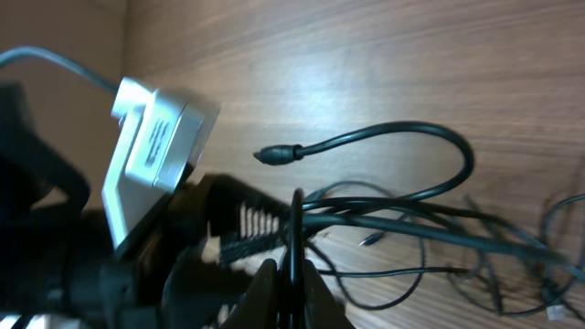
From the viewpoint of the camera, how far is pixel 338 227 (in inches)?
14.87

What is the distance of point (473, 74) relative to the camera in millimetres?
289

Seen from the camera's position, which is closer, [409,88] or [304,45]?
[409,88]

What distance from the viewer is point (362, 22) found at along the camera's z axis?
0.357m

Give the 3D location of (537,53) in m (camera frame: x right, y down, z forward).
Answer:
(0.219, -0.098, 0.260)

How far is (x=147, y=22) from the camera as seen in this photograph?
0.667 meters

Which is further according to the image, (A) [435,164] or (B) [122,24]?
(B) [122,24]

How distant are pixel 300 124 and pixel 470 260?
0.253 m

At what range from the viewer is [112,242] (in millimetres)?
144

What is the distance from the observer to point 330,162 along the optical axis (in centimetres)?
38.5

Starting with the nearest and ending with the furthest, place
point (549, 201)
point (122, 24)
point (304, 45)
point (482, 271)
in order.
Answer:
point (549, 201), point (482, 271), point (304, 45), point (122, 24)

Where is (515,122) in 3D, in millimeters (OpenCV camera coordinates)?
(207, -38, 269)

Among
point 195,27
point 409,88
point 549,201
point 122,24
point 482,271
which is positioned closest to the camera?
point 549,201

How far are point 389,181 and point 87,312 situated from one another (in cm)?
29.4

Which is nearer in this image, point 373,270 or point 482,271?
point 482,271

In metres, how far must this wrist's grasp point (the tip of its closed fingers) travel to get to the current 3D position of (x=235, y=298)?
0.038

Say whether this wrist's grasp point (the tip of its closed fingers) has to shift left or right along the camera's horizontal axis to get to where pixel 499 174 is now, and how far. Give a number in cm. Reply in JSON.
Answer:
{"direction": "right", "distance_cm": 19.8}

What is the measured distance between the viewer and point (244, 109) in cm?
47.9

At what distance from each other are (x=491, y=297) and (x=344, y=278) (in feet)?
0.512

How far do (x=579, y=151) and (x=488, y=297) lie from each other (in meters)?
0.152

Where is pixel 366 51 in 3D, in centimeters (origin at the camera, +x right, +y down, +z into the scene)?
(9.3, -13.5, 35.4)

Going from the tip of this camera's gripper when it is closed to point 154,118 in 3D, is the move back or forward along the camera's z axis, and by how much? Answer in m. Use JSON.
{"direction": "forward", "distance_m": 0.031}

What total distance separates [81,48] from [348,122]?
0.657 meters

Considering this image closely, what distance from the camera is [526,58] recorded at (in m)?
0.264

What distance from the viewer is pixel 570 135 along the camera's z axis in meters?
0.247

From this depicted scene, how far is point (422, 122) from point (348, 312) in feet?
0.808

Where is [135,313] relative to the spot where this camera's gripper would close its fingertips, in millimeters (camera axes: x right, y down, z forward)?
(-62, 26, 24)
